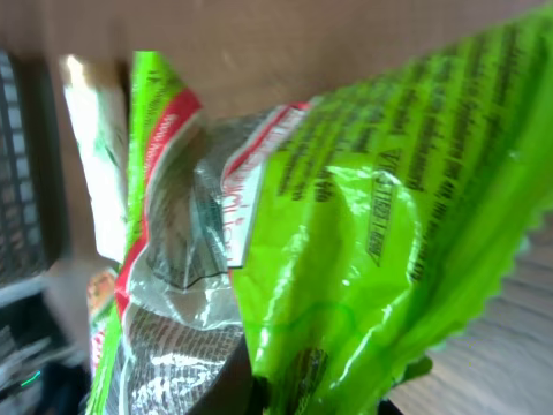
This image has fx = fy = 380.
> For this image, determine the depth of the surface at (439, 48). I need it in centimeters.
13.3 centimeters
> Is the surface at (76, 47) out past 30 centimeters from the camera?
yep
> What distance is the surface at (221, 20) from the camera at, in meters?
0.229 meters
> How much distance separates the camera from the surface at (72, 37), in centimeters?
45.3 centimeters
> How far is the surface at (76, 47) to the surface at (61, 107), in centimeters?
13.4 centimeters
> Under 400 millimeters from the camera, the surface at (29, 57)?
nope
